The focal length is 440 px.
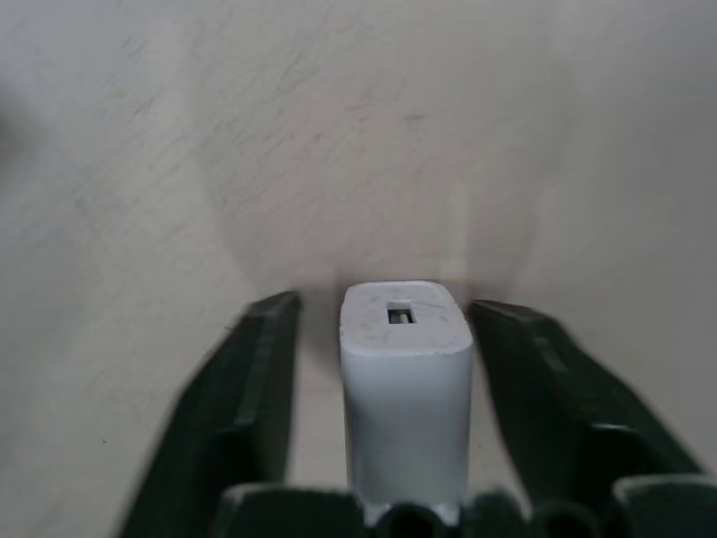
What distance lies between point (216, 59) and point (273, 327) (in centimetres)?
5.6

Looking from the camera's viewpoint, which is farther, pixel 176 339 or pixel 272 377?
pixel 176 339

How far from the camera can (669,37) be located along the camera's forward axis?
8.8 centimetres

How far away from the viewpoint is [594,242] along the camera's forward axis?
4.00 inches

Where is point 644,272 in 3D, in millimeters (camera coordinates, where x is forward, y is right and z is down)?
(103, 69, 1)

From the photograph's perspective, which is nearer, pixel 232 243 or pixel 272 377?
pixel 272 377

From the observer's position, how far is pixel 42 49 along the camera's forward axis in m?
0.09

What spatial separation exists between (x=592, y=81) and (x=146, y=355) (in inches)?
4.78

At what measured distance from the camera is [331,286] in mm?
106

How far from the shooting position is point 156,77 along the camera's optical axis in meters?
0.09

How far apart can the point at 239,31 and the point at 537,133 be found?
0.07m

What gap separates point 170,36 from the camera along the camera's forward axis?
0.09 metres

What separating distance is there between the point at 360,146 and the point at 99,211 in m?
0.06

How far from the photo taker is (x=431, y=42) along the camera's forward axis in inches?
3.49

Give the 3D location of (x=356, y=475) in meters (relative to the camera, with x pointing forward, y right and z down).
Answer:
(0.086, 0.001, 0.041)

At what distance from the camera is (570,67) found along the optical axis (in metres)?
0.09

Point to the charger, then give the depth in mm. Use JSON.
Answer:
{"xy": [406, 381], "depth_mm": 78}
